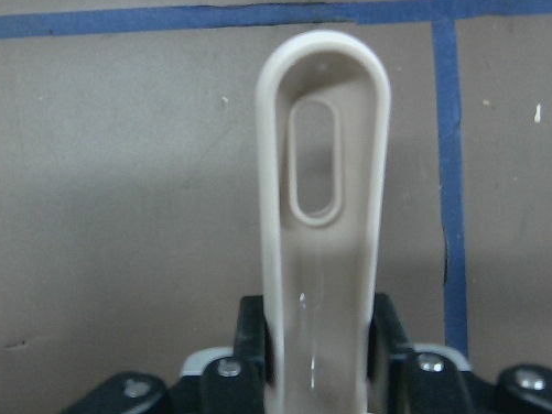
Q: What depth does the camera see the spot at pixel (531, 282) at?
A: 22.5 centimetres or so.
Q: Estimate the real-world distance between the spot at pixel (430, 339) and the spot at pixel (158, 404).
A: Estimated: 15.3 centimetres.
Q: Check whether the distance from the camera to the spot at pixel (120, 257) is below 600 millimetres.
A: Yes.
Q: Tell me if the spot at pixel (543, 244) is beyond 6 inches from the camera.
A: Yes.
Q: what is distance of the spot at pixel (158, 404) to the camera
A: It's roughly 10.6 centimetres from the lens.
